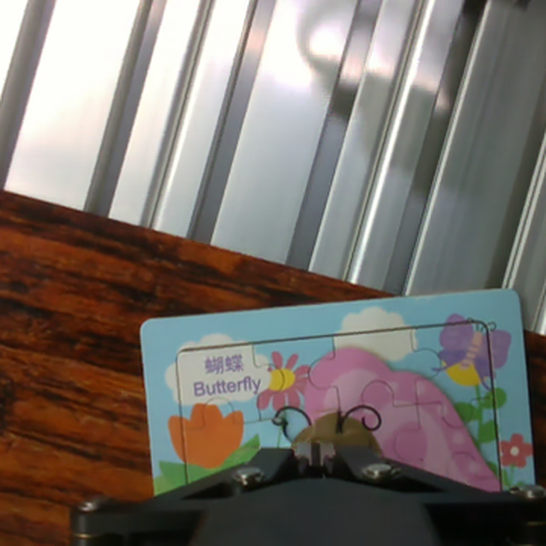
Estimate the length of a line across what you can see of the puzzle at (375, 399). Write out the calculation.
Actual size: about 14.7 cm
Edges: (149, 417), (526, 388)
Size in the image = sqrt((526 - 149)^2 + (417 - 388)^2) = 378 px
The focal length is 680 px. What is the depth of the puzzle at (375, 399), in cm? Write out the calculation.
Depth = focal length * actual size / size in the image = 680 * 14.7 / 378 = 26.4 cm
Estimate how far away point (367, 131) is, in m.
0.272
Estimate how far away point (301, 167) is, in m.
0.270
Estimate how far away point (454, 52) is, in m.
0.273
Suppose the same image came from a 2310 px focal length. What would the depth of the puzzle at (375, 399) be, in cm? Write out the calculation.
Depth = focal length * actual size / size in the image = 2310 * 14.7 / 378 = 89.8 cm
